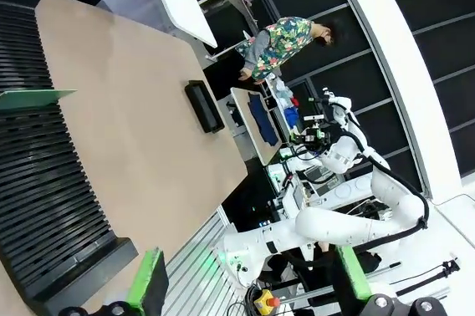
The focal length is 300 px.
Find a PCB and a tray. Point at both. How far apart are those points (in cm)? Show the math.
PCB: at (27, 99), depth ≈ 29.0 cm
Tray: at (203, 106), depth ≈ 99.9 cm
Gap across the image ≈ 17.1 cm
Depth gap = 99.9 - 29.0 = 70.9 cm
Total distance = √(gap across the image² + depth gap²) = √(17.1² + 70.9²) = 72.9 cm
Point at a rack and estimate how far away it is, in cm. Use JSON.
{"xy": [33, 182], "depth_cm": 29.7}
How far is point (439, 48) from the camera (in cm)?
414.2
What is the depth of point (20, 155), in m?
0.291
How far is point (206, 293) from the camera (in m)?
0.860
